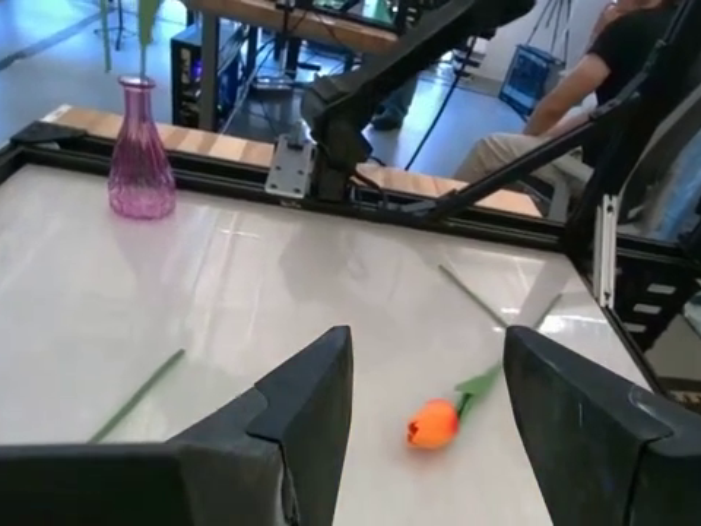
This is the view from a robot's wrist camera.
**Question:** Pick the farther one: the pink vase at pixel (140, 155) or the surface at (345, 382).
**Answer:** The pink vase at pixel (140, 155), by depth.

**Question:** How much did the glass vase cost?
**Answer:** I can't tell the vase's price from the photo.

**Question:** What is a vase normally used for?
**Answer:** It is normally used for holding and displaying flowers.

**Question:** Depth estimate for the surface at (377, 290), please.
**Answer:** Estimated at 52.7 centimetres.

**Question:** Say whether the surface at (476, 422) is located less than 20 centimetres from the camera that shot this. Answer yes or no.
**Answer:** No.

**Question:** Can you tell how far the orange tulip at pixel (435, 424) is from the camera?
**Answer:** Maybe 36.0 centimetres.

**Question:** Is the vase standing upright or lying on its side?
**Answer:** Standing upright.

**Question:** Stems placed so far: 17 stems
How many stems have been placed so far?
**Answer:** 17 stems have been placed so far.

